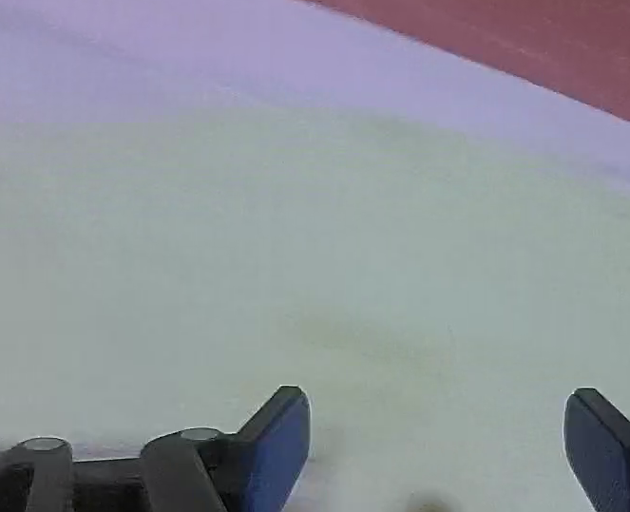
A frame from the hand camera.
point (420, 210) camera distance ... 27.8cm
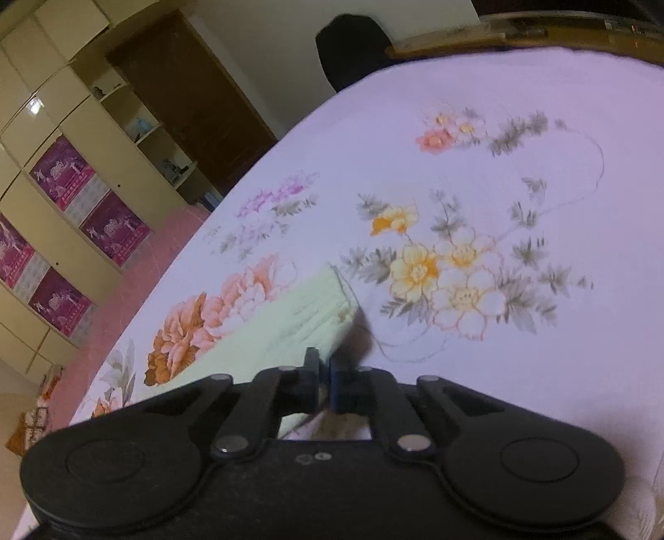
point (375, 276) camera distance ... 18.1cm
